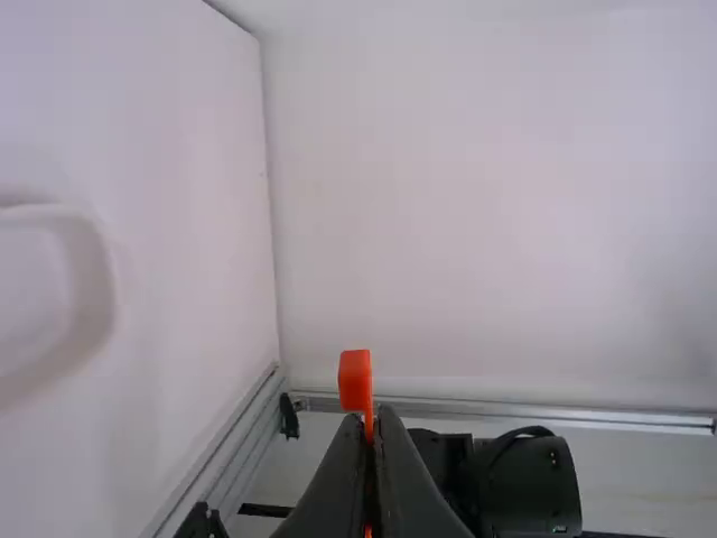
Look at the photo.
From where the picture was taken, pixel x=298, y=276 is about 39 inches away.
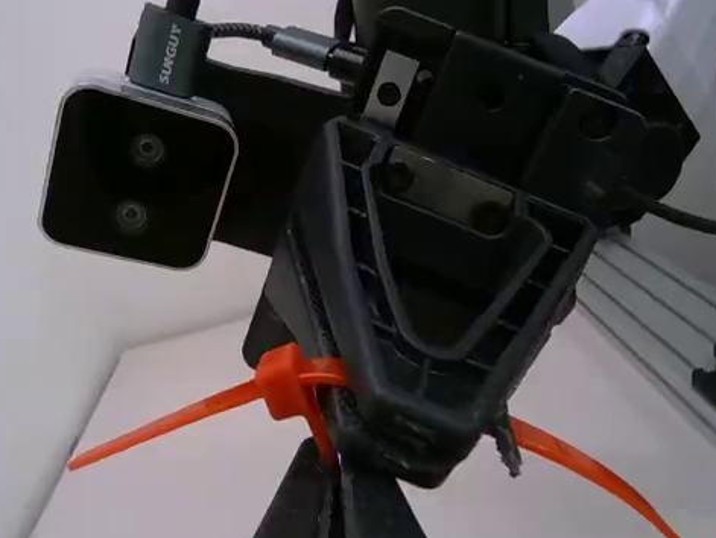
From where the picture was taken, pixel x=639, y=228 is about 33 inches away.
